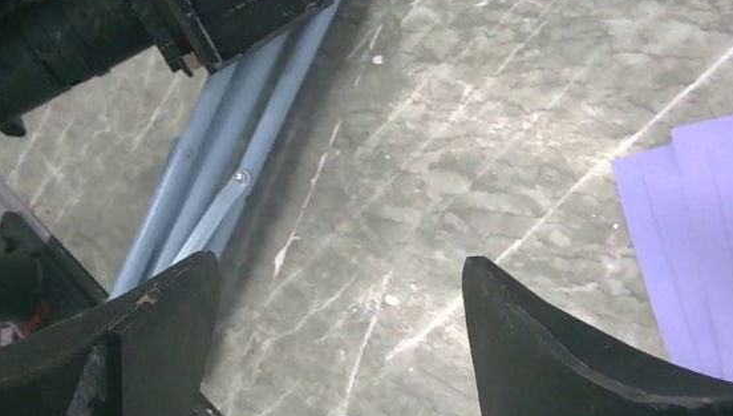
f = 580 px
Do you think point (x=399, y=229) or point (x=494, y=278) is closer to the camera?
Options: point (x=399, y=229) | point (x=494, y=278)
Answer:
point (x=494, y=278)
Do you think point (x=522, y=64) or point (x=311, y=47) is closer to the camera?
Options: point (x=311, y=47) | point (x=522, y=64)
Answer:
point (x=522, y=64)
Does point (x=704, y=49) sit beyond the 10 centimeters mark from the camera?
Options: No | Yes
Answer:
Yes
